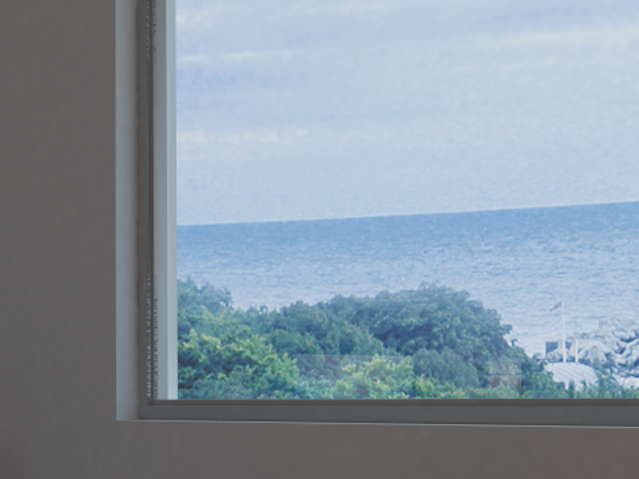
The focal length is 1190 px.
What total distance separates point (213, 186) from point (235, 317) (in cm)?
46

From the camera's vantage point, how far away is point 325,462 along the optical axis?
3447 mm

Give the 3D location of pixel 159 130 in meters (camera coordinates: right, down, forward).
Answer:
(-0.57, -0.38, 4.21)

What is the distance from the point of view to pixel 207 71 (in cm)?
408

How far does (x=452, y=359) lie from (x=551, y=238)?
17.6 inches

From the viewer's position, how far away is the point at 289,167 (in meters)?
3.81

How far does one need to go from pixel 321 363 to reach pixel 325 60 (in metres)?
0.94

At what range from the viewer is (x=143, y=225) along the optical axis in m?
4.18

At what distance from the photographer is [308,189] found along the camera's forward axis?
3753 millimetres

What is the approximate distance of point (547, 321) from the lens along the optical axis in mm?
3179

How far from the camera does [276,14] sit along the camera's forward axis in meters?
3.90

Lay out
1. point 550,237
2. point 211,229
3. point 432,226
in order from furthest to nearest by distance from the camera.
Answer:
point 211,229, point 432,226, point 550,237

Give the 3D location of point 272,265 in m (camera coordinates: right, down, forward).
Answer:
(-0.15, 0.08, 3.82)

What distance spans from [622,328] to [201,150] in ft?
5.42

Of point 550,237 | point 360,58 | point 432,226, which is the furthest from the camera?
point 360,58

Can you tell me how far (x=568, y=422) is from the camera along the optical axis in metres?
3.08

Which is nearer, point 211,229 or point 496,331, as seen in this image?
point 496,331

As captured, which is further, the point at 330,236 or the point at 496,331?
the point at 330,236

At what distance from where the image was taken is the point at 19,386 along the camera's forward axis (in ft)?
14.4

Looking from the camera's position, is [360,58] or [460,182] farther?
[360,58]

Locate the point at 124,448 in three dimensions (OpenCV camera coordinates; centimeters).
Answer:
(-66, 71, 400)

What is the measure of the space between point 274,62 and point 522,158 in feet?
3.27

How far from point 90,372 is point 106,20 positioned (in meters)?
1.25
